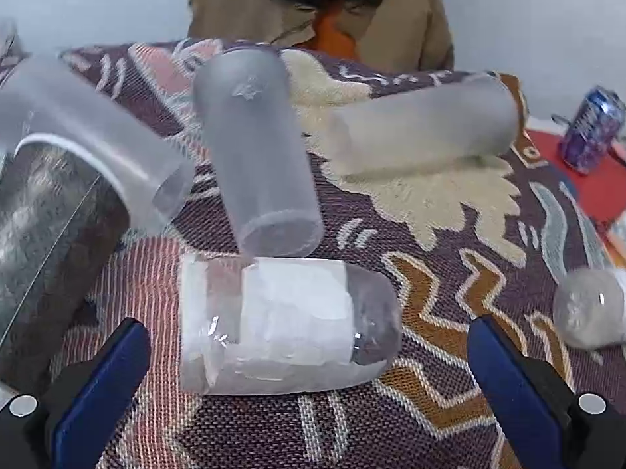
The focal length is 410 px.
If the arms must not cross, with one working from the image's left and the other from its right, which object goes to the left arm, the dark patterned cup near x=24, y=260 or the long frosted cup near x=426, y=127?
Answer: the dark patterned cup
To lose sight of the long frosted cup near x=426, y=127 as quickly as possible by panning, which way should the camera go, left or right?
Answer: left
